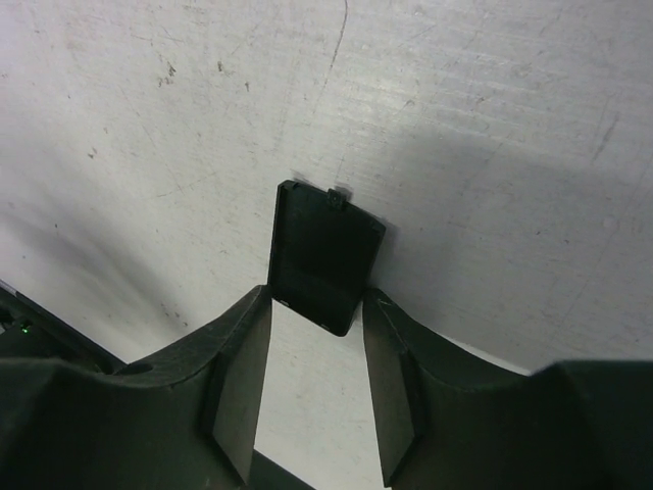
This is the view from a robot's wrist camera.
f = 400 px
What's the camera's distance to the spot at column 575, row 348?
A. 9.9 in B. 4.7 in C. 2.2 in
Answer: B. 4.7 in
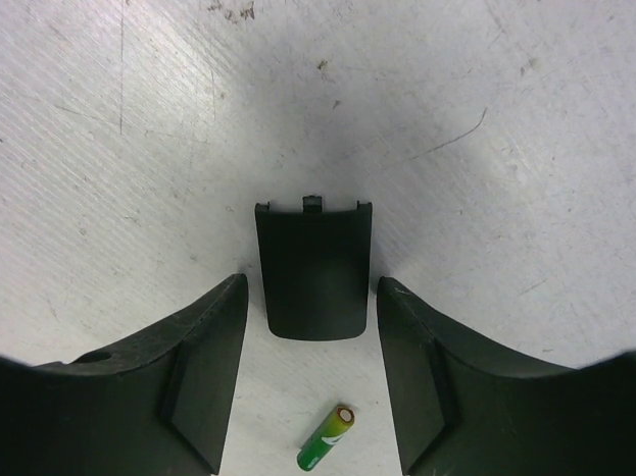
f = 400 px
What's the camera's distance to the spot at column 470, row 331?
A. 10.7 in B. 6.3 in C. 3.6 in
Answer: C. 3.6 in
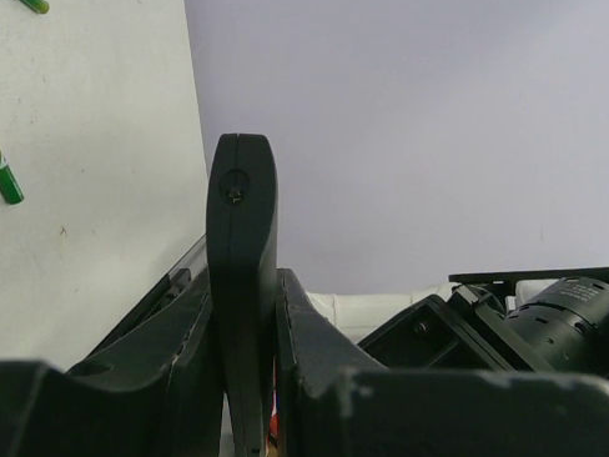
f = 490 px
What's the camera's distance to the spot at column 0, row 44?
A. 8.5 in B. 12.0 in C. 4.3 in D. 6.1 in
Answer: B. 12.0 in
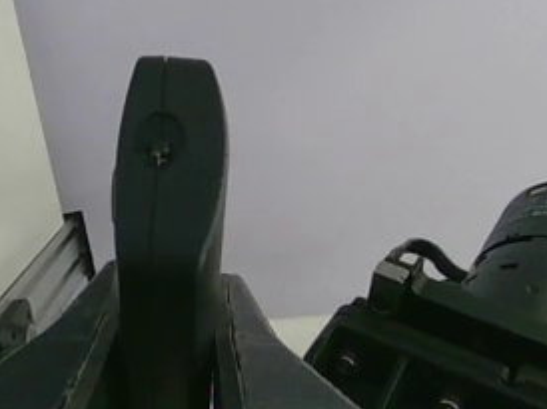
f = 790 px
What's the camera's distance to the spot at column 378, row 158?
A. 67.5 in B. 7.4 in C. 32.4 in D. 15.5 in
Answer: C. 32.4 in
